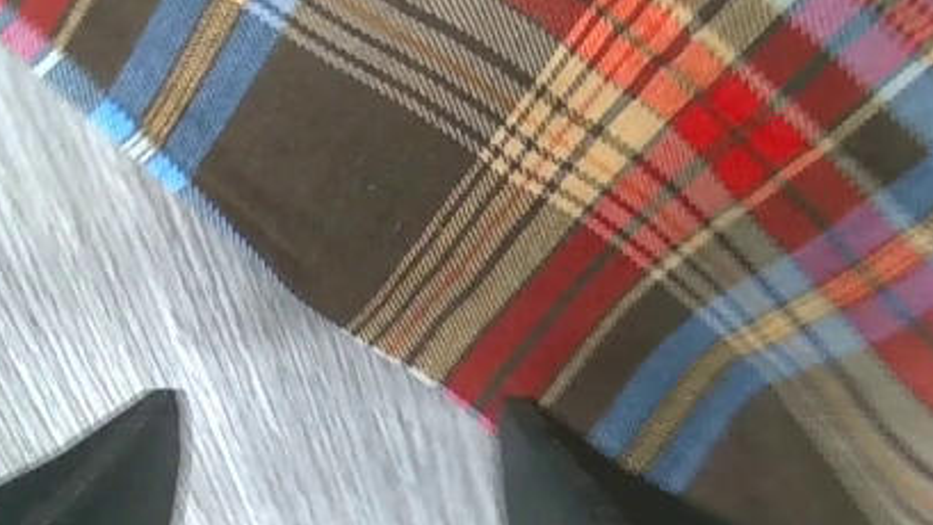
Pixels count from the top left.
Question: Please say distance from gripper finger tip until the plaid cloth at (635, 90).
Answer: Looks like 7.5 centimetres.

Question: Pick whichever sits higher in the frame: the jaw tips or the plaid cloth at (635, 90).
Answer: The plaid cloth at (635, 90) is higher in the frame.

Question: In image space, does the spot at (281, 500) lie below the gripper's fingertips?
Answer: Yes.

